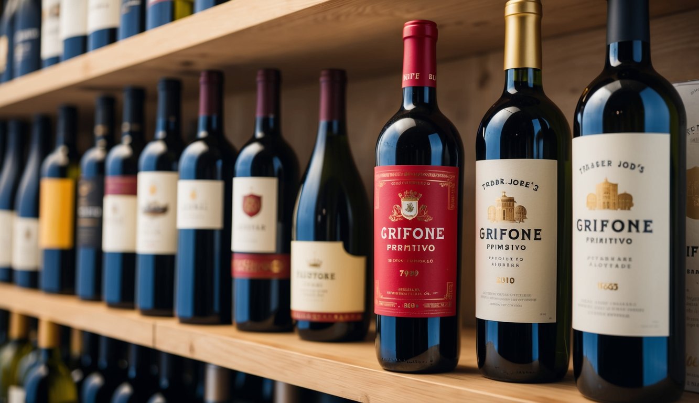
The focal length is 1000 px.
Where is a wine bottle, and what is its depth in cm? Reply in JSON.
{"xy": [419, 222], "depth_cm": 84.1}
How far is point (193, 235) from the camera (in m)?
1.10
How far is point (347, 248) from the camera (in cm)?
101.0
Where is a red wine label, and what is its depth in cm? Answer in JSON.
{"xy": [416, 241], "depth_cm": 84.2}
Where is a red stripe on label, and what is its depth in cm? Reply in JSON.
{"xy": [327, 316], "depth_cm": 98.8}
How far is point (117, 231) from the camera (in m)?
1.22
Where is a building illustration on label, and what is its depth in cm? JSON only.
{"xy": [609, 198], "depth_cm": 74.7}
